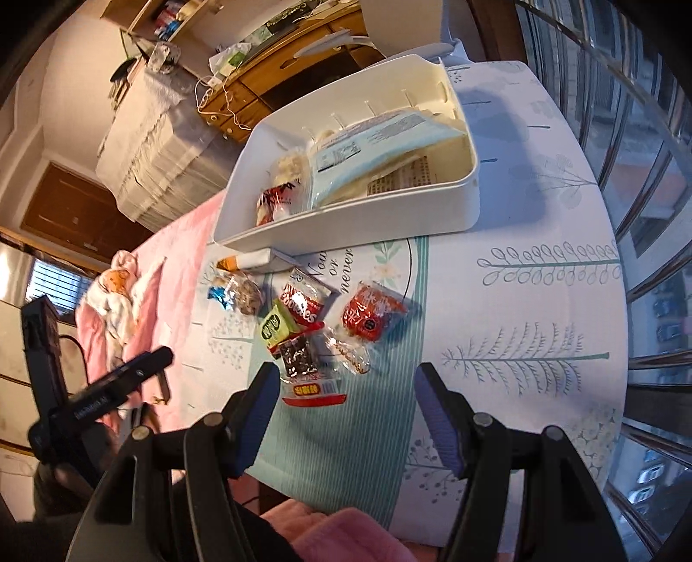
Q: Please report the distance between the lens and the red round packet @ column 370, row 312. In cm, please. Tell me briefly.
A: 23.2 centimeters or so.
Q: Is the red strip @ column 315, row 400 less than 40 centimeters from the camera?
A: Yes.
Q: Work out how far the red strip @ column 315, row 400 is from the red round packet @ column 370, row 312. In cm, please. Tell me briefly.
A: 11.7 centimeters or so.
Q: The pale blue bag @ column 381, row 137 vs point column 364, row 284, which is nearer the lens? Tell me briefly.
A: the pale blue bag @ column 381, row 137
